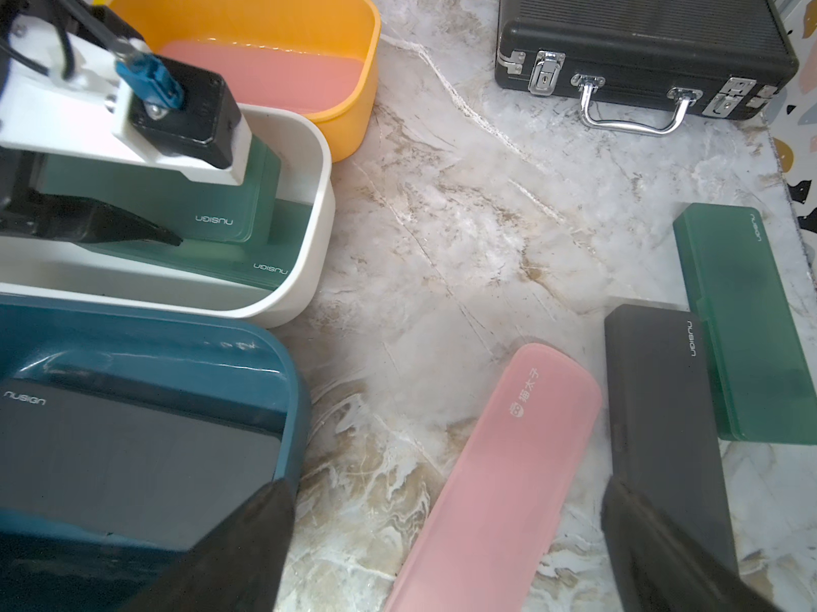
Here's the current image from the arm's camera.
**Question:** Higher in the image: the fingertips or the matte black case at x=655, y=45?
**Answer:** The matte black case at x=655, y=45.

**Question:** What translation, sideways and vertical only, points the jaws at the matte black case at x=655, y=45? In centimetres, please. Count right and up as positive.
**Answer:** +20, +15

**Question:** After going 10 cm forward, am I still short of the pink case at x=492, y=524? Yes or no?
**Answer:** No.

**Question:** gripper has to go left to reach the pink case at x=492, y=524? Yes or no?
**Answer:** No.

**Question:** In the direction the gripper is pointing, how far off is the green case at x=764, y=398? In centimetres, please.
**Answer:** 15

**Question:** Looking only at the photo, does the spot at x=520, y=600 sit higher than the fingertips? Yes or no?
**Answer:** No.

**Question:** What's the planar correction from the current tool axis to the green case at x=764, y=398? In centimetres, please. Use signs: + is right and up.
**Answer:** +24, -9

